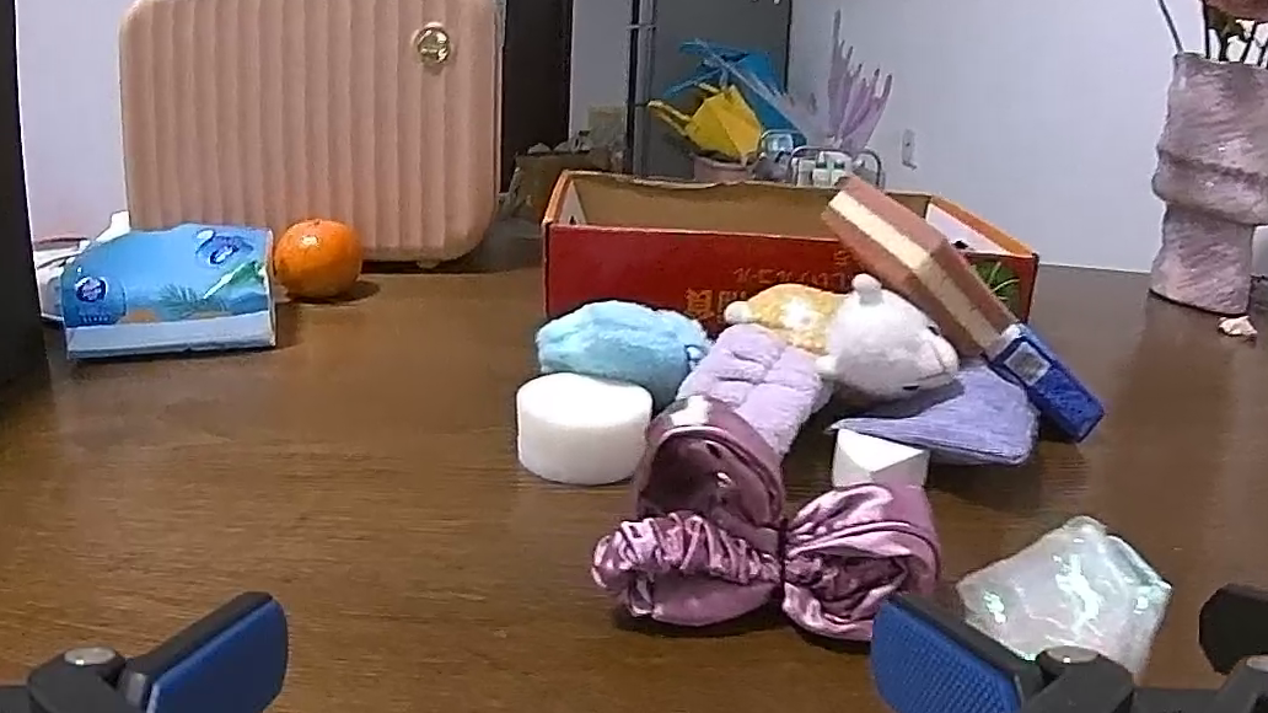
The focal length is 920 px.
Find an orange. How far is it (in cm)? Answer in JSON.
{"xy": [317, 255], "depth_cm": 62.3}
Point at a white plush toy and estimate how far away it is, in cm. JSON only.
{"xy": [884, 348], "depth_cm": 39.3}
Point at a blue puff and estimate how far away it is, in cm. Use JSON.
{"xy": [651, 348], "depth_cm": 42.4}
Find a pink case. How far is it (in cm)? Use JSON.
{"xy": [290, 87], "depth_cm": 64.9}
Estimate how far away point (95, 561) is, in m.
0.320
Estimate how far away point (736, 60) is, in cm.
278.5
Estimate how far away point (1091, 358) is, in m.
0.583
